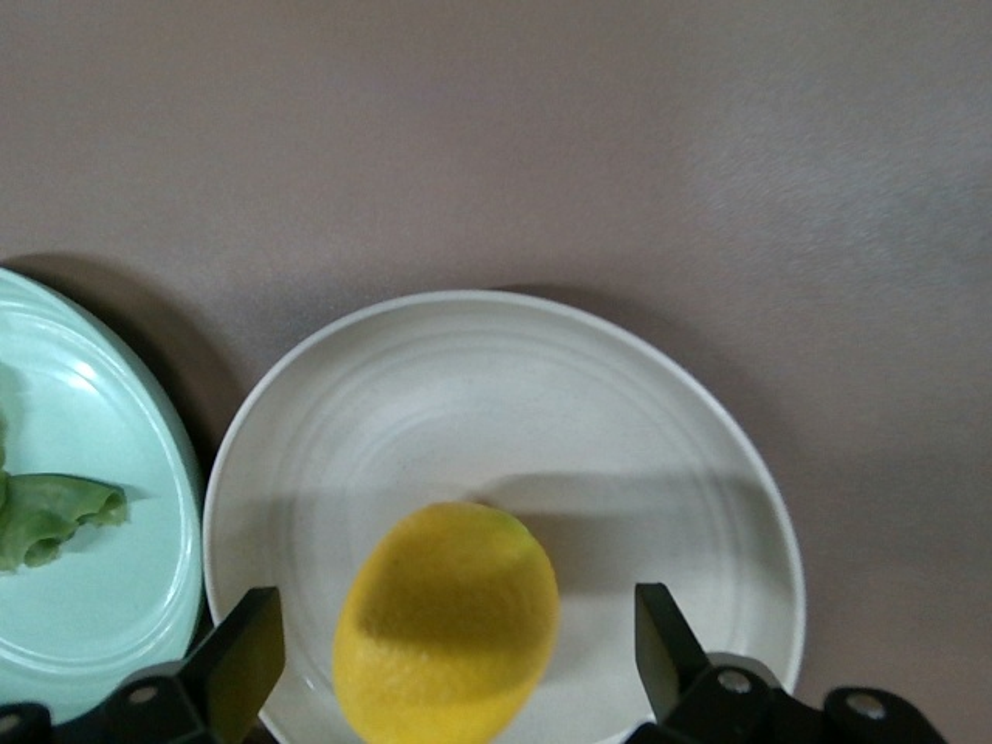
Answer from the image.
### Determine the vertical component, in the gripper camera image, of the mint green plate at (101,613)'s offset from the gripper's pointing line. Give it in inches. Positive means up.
-2

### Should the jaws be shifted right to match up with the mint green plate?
No

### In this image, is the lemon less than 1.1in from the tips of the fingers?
Yes

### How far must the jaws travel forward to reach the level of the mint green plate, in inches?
3

